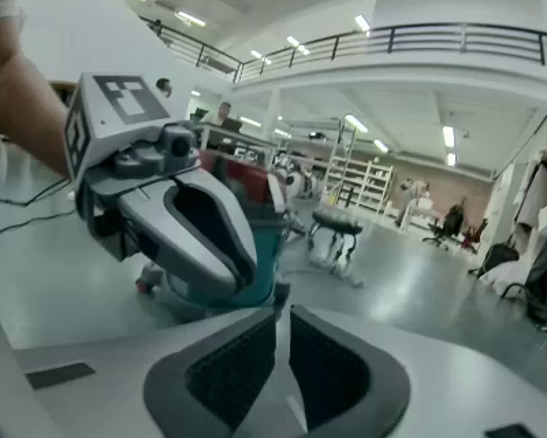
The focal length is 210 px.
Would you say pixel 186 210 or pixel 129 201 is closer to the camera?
pixel 129 201

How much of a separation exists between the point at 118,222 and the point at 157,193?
40 mm

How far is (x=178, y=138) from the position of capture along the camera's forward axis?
150mm

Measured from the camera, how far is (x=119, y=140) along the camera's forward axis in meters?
0.118

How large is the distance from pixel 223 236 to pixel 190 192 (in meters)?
0.048

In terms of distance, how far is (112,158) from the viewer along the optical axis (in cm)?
12.0

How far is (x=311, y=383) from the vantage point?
0.294 feet

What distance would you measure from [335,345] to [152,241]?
0.391 feet

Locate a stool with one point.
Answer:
[335, 230]

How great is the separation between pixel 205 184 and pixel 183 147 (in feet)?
0.121

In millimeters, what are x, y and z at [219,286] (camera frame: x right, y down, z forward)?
(-34, 43, 126)

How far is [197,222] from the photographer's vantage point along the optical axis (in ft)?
0.565

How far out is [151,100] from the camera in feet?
0.477

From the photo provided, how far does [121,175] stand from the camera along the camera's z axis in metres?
0.120

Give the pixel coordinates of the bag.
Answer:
(263, 429)

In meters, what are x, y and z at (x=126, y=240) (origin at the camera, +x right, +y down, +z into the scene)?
(-0.116, 0.018, 0.144)

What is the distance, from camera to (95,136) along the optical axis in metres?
0.100
